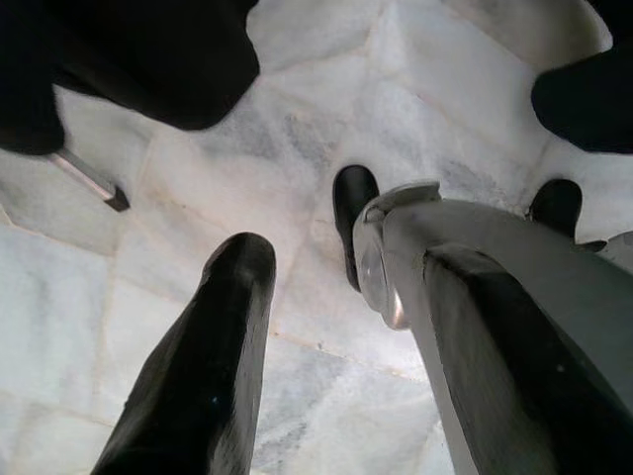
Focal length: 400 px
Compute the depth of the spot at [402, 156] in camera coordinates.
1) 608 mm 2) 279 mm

1

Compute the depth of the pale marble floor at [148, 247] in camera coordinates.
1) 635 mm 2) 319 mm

1

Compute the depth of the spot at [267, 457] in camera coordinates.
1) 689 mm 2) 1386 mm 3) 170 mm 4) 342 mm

1

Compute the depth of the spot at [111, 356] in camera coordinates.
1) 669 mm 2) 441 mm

1

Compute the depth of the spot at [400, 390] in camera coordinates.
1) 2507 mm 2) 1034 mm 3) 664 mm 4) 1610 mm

3

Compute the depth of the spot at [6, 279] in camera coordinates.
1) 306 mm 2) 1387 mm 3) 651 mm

3

